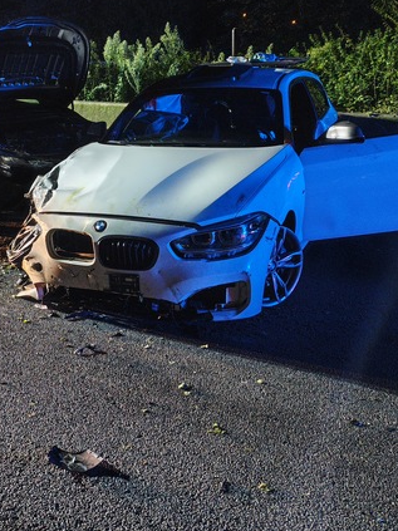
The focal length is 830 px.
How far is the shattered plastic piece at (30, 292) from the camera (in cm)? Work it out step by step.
Edge pixels: (15, 293), (45, 293)
Actual size ~ 21.7 cm
Size in the image = 45 - 15 = 30 px
Depth = focal length * actual size / size in the image = 830 * 21.7 / 30 = 600.4 cm
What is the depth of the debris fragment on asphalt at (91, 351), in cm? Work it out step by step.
Edge pixels: (74, 353), (104, 350)
Actual size ~ 18.6 cm
Size in the image = sqrt((104 - 74)**2 + (353 - 350)**2) = 30 px
Depth = focal length * actual size / size in the image = 830 * 18.6 / 30 = 514.6 cm
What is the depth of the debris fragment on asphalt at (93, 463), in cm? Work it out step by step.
Edge pixels: (49, 462), (120, 470)
Actual size ~ 31.9 cm
Size in the image = sqrt((120 - 49)**2 + (470 - 462)**2) = 71 px
Depth = focal length * actual size / size in the image = 830 * 31.9 / 71 = 372.9 cm
